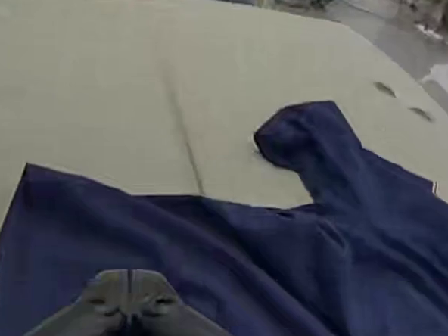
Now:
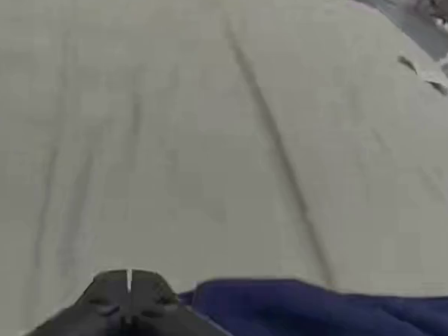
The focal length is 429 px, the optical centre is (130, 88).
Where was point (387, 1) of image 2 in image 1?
[364, 13]
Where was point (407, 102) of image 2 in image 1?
[383, 139]
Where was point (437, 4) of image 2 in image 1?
[418, 9]
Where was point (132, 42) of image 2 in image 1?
[39, 101]
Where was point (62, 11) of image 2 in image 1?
out of view
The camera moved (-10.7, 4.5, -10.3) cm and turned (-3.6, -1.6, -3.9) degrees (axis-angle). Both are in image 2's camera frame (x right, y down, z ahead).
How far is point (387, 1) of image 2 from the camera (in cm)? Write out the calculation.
Same point in image 1: (364, 13)
Lens distortion: too large to triangulate
Estimated depth ≈ 324.8 cm
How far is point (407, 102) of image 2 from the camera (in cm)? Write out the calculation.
Same point in image 1: (383, 139)
Lens distortion: too large to triangulate
Estimated depth ≈ 70.7 cm
